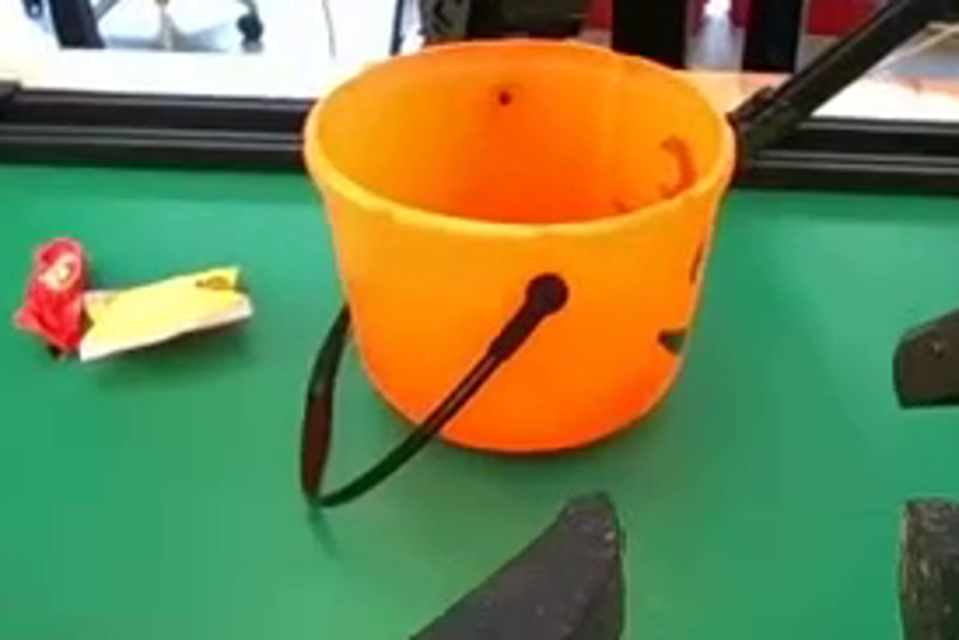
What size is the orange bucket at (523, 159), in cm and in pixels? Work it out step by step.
Actual size ~ 14.8 cm
Edge pixels: (337, 244), (708, 244)
Size in pixels = 708 - 337 = 371 px
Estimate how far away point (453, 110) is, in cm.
54.6
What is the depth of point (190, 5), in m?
3.019
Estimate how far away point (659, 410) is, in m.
0.539
